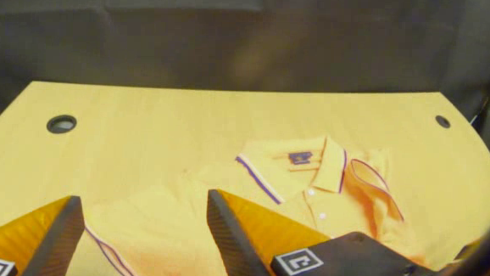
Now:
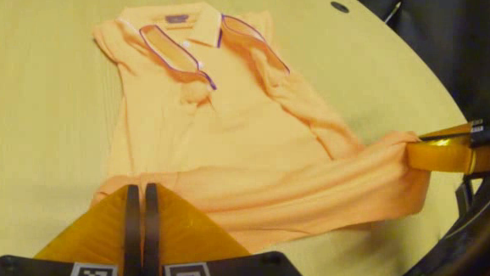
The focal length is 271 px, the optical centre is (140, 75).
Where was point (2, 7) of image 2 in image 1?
[102, 109]
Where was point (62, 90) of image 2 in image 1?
[182, 251]
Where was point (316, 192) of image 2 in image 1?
out of view
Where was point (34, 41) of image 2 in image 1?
[145, 172]
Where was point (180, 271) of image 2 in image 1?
on the gripper
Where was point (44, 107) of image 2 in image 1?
[160, 271]
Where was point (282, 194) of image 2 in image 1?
out of view
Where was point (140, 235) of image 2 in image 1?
on the gripper
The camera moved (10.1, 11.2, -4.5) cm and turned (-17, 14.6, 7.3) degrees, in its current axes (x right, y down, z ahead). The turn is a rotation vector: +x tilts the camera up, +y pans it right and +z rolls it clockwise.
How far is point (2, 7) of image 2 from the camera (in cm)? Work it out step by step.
Match in image 1: (102, 109)
Lens distortion: too large to triangulate
Depth by eye ≈ 52.7 cm
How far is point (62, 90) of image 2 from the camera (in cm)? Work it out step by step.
Match in image 1: (182, 251)
Lens distortion: too large to triangulate
Depth by eye ≈ 33.5 cm
